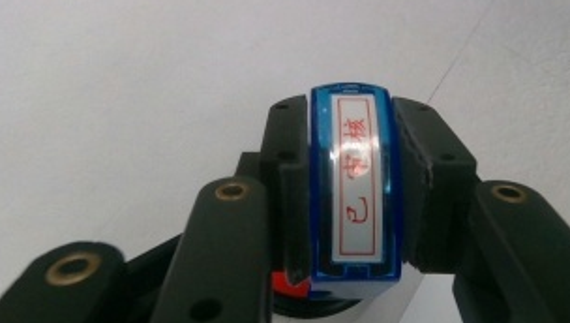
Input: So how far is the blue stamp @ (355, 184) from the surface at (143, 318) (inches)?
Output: about 2in
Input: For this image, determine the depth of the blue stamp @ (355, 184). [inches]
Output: about 4in
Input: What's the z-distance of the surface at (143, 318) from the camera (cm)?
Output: about 7cm
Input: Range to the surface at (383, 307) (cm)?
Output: about 15cm
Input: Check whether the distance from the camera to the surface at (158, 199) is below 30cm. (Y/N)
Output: Y
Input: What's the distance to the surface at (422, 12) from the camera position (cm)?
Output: about 22cm
